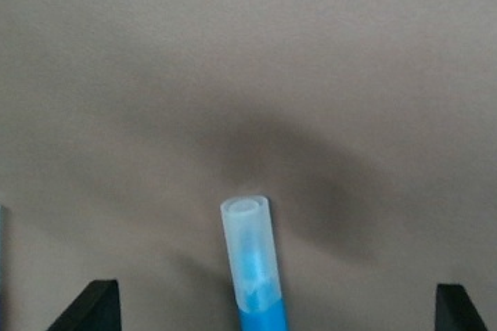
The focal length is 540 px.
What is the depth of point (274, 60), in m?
0.168
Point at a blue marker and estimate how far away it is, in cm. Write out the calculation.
Location: (259, 312)
Edge pixels: (239, 319), (285, 312)
Size in the image = √((285 - 239)² + (319 - 312)²) = 47 px
True size ≈ 1.5 cm
Distance from the camera = focal length · true size / size in the image = 540 · 1.5 / 47 = 17.2 cm
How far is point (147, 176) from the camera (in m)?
0.180
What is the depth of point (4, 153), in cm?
18.2
